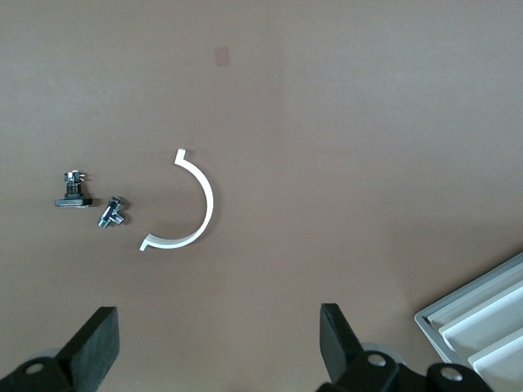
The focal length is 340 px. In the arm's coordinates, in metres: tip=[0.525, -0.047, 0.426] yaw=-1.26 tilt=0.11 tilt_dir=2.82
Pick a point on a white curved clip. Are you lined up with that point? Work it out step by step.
White curved clip: pixel (210, 204)
Going straight down, the gripper lands at: (253, 174)
Gap right in the picture ≈ -0.074 m
Gap up in the picture ≈ -0.050 m
Picture right, in the arm's axes = (cos(yaw), sin(yaw)) = (cos(-1.26), sin(-1.26)) = (0.306, -0.952)
Picture up, in the arm's axes = (-sin(yaw), cos(yaw)) = (0.952, 0.306)
Move = gap right × picture right + gap up × picture up = -0.074 × (0.306, -0.952) + (-0.050) × (0.952, 0.306) = (-0.070, 0.055) m
Target = tip + move = (0.525, -0.047) + (-0.070, 0.055) = (0.455, 0.008) m
Length of the move = √((-0.070)² + 0.055²) = 0.089 m
Lined up (within 0.02 m)? 0.089 ≥ 0.02, so no
